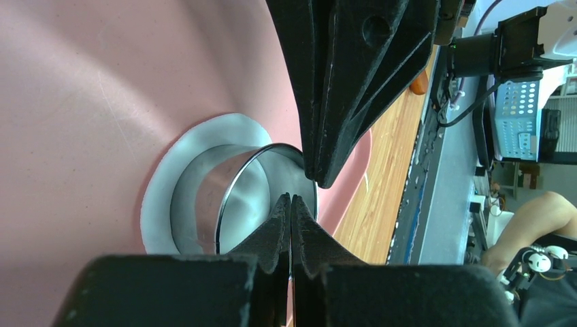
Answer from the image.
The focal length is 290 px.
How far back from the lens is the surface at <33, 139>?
9.4 centimetres
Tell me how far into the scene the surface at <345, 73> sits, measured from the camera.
9.7 centimetres
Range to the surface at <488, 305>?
3.2 centimetres
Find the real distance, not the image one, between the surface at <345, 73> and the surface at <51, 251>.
11.7 centimetres
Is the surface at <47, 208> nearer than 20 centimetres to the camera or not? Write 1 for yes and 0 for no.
1
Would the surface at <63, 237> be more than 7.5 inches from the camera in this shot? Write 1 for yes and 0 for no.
0
